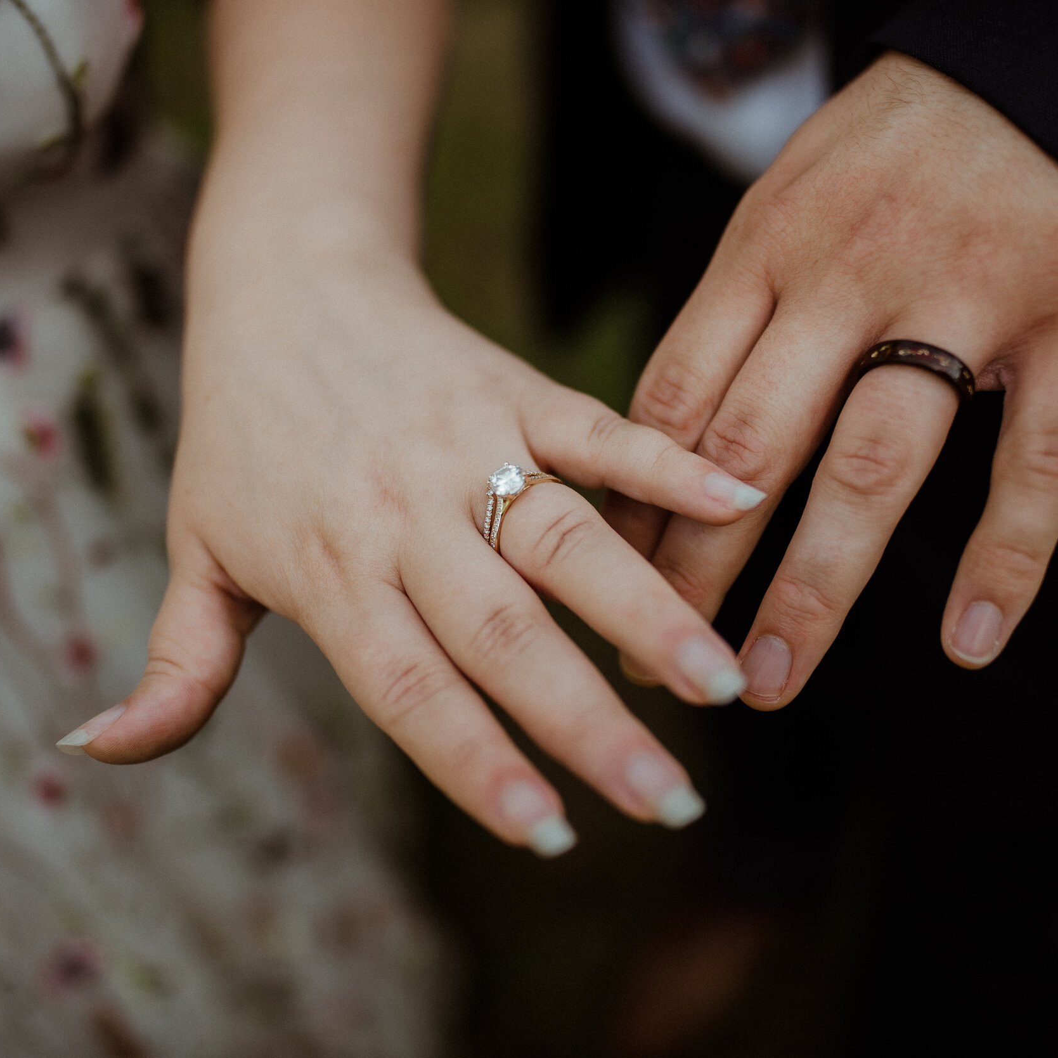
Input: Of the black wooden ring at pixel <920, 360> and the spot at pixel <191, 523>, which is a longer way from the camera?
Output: The spot at pixel <191, 523>
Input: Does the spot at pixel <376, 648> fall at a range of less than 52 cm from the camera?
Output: Yep
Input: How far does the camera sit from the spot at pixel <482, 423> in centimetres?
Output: ~22 cm
